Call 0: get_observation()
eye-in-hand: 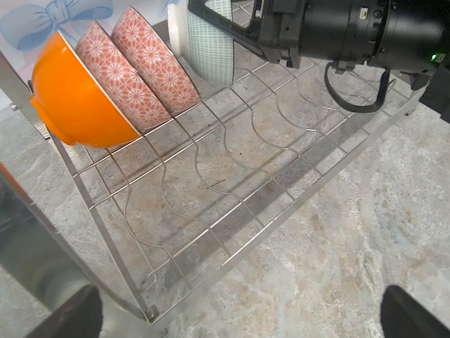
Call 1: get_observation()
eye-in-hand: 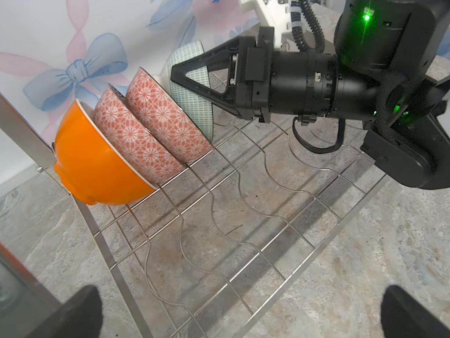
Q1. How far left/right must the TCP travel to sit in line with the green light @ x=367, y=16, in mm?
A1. Right: 83 mm.

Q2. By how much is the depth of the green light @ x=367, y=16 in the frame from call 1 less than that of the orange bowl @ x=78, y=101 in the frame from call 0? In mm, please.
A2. 52 mm.

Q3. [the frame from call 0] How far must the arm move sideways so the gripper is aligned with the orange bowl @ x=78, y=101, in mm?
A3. Left: 137 mm.

